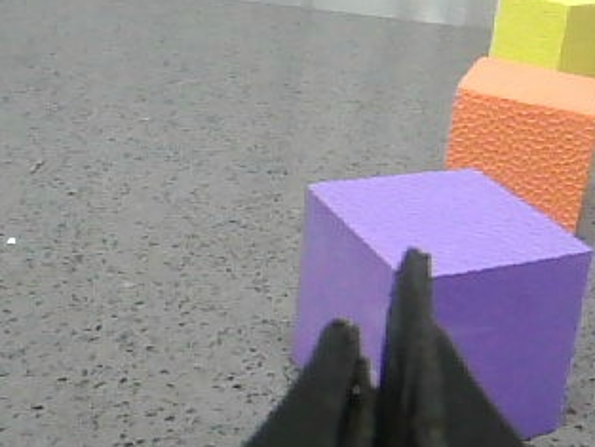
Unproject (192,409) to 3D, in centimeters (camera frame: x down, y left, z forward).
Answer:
(5.2, 2.9, 27.0)

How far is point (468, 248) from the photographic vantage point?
24.2 centimetres

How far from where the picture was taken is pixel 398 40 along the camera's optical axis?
2.272ft

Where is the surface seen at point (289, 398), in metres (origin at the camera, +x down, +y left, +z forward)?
(0.019, 0.001, 0.101)

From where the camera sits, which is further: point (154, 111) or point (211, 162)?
point (154, 111)

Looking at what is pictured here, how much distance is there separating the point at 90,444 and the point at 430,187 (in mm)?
117

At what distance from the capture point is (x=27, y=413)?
26.4 centimetres

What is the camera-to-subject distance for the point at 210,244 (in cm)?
36.3

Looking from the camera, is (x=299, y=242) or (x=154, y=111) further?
(x=154, y=111)

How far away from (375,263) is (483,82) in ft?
0.562

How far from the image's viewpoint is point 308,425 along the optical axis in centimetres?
9.3

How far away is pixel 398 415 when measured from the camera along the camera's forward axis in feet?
0.336

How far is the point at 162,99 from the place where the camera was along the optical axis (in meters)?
0.517

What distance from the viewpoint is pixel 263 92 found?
0.544 meters

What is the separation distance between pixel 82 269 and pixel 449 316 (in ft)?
0.508

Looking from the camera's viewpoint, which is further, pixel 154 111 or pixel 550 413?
pixel 154 111

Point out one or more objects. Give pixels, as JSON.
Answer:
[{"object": "purple cube", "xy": [440, 295]}]

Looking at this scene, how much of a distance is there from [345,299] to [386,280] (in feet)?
0.086
